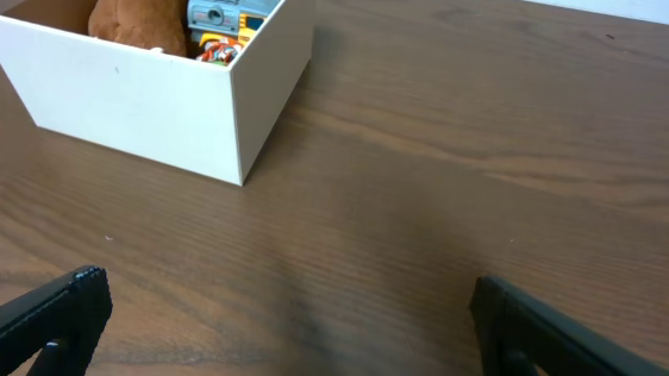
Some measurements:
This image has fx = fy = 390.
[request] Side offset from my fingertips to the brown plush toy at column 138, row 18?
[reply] Probably 121 mm to the left.
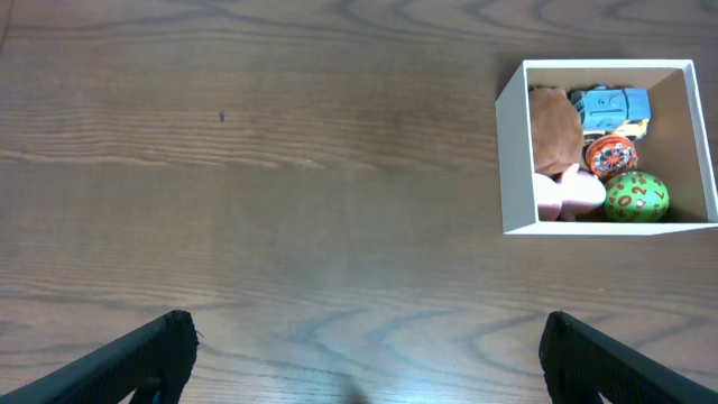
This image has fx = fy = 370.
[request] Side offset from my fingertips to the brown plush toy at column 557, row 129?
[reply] Probably 222 mm to the right.
